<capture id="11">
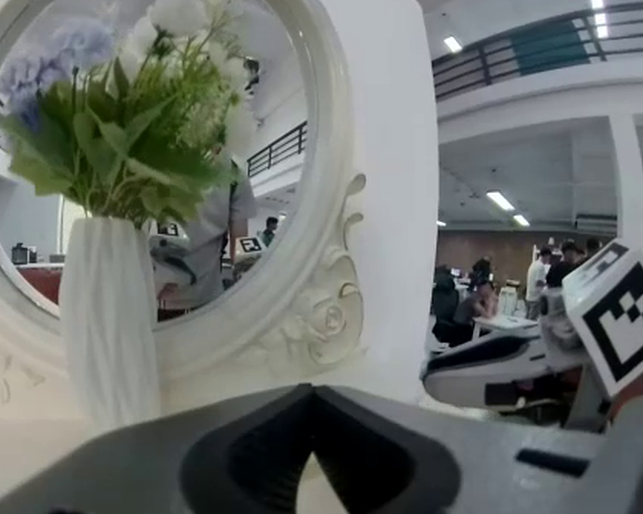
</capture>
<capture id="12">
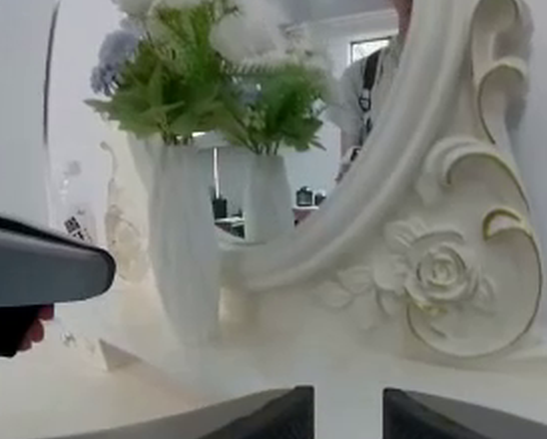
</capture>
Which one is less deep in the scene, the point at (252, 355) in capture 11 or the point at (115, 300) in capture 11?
the point at (115, 300) in capture 11
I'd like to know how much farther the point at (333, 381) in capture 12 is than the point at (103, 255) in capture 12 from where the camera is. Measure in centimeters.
7.6 centimetres
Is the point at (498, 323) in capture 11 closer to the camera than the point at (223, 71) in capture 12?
no
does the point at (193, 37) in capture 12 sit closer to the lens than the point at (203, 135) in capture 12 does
yes
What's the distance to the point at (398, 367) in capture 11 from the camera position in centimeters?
51.7 centimetres
